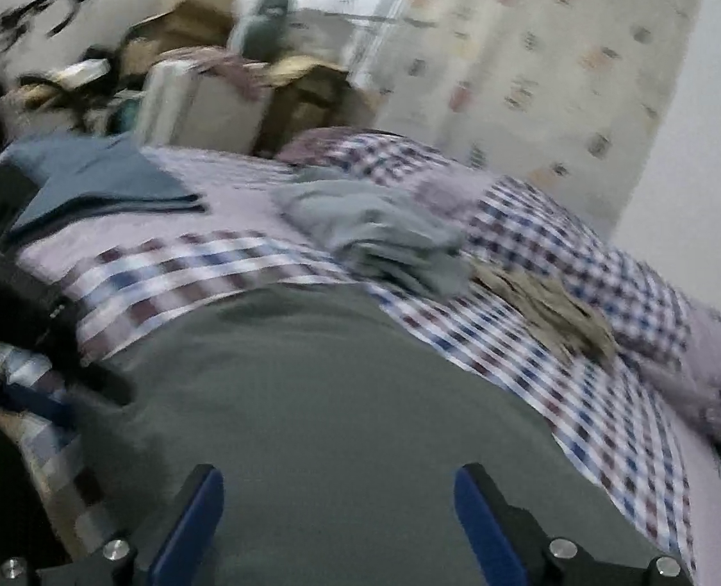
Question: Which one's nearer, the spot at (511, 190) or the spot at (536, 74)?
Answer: spot at (511, 190)

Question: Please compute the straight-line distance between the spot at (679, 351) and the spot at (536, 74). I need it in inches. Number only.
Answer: 45.6

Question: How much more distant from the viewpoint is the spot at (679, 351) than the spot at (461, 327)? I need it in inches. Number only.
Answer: 7.8

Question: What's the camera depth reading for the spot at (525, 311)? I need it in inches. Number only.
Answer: 29.6

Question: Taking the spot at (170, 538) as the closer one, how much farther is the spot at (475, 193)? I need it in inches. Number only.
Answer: 37.1

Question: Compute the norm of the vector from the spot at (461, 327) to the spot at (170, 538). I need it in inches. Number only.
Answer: 20.3

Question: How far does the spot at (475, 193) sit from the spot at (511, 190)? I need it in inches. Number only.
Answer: 5.1

